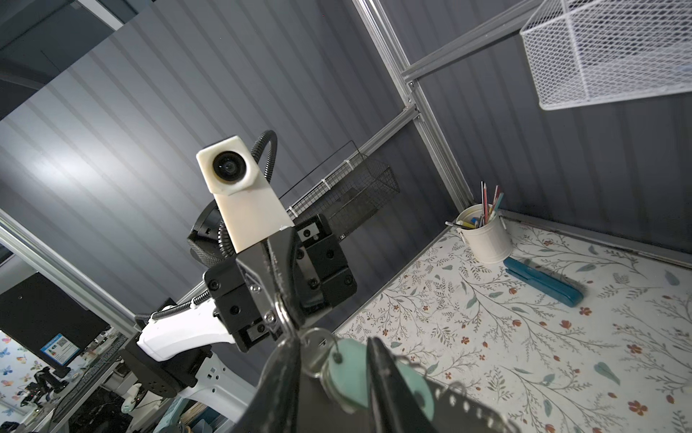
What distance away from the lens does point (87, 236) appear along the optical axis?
612mm

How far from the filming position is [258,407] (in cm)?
6.3

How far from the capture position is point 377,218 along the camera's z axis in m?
0.815

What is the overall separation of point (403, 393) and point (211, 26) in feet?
2.529

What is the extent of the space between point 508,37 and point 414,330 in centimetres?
62.5

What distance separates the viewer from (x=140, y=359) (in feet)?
1.196

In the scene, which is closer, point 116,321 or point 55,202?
point 55,202

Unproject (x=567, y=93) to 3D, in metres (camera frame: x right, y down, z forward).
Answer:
(0.302, -0.142, 0.312)

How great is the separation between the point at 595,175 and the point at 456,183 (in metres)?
0.385

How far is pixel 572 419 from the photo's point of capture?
1.174 feet

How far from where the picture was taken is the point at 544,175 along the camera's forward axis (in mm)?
572

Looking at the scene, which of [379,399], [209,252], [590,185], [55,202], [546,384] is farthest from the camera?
[55,202]

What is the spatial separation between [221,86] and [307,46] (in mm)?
250

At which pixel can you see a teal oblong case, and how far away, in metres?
(542,281), 0.488 metres

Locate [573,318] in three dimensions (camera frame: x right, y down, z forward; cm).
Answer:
(44.0, 18.4, 44.4)

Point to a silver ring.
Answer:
(283, 322)

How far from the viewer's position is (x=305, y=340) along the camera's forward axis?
10.4 centimetres

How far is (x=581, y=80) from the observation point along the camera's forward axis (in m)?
0.289

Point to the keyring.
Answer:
(350, 371)

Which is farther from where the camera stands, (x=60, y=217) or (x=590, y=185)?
(x=60, y=217)
